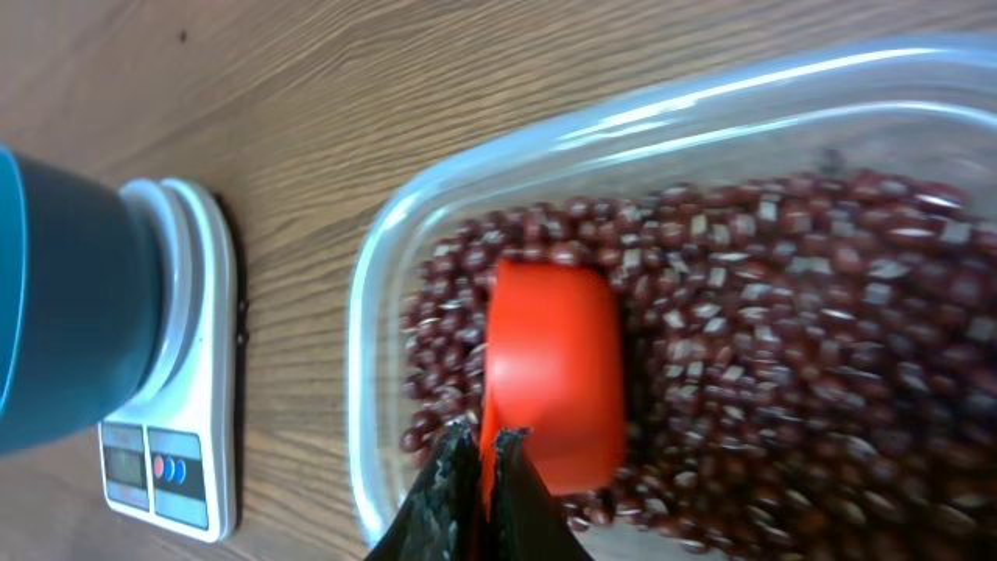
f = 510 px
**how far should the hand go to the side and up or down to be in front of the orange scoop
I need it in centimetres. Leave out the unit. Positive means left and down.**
[-1.3, -0.7]

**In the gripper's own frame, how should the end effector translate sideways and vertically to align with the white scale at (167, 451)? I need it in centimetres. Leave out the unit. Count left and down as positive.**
[20.0, 15.1]

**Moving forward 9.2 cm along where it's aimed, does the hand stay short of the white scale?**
yes

